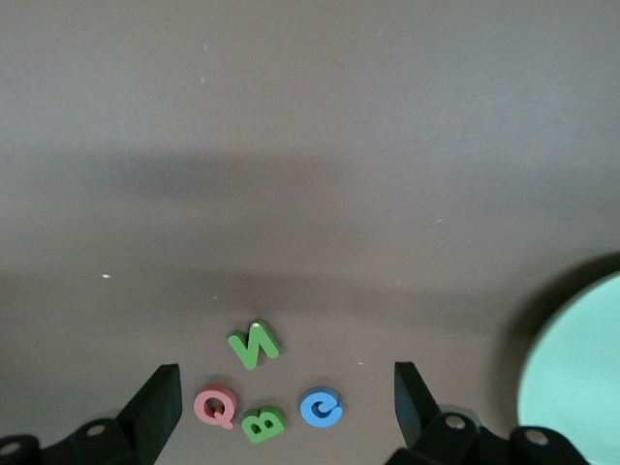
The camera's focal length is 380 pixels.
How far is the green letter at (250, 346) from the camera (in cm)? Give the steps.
Physical size: about 3.2 cm
Endpoints: (237, 354), (273, 334)
Size in the image = sqrt((273 - 237)^2 + (354 - 334)^2) = 41 px
Distance from the camera = focal length * physical size / size in the image = 380 * 3.2 / 41 = 29.7 cm
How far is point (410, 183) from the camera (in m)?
0.26
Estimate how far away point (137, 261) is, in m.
0.28
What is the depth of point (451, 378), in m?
0.29
